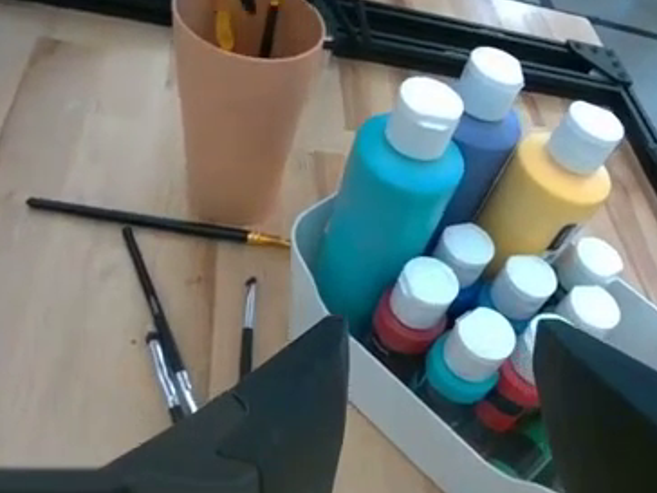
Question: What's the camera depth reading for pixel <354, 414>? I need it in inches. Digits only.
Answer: 12.6

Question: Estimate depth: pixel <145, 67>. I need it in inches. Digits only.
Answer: 18.6

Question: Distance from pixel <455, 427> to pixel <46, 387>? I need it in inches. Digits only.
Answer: 8.0

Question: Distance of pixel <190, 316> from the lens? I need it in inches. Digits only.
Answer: 13.4

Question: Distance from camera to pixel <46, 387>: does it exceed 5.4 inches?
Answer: Yes

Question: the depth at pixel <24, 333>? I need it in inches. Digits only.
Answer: 12.5

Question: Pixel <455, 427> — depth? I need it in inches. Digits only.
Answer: 10.9

